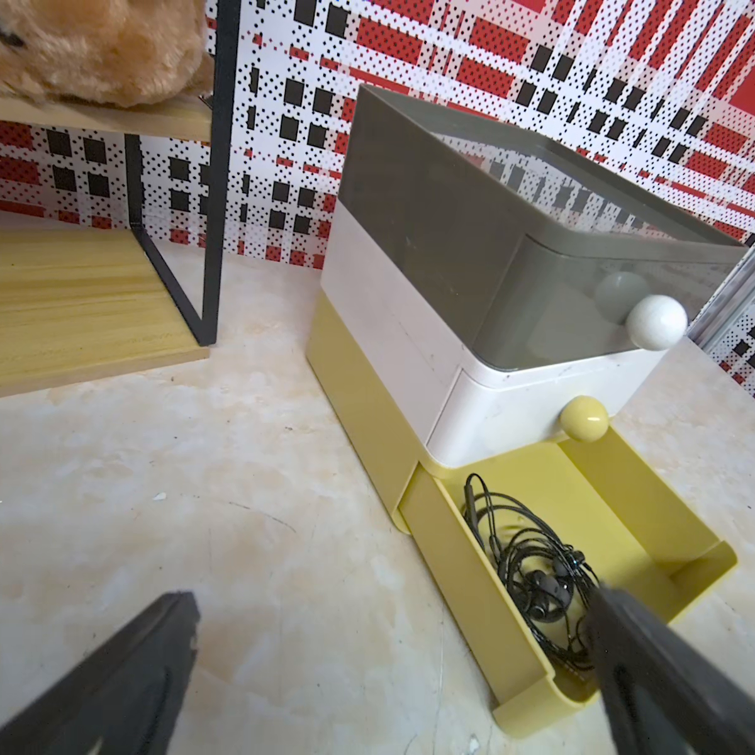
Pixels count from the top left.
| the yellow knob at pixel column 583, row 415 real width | 28 millimetres. |
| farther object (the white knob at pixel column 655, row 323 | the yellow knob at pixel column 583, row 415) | The yellow knob. |
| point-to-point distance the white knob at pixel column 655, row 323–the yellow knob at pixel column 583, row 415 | 68 millimetres. |
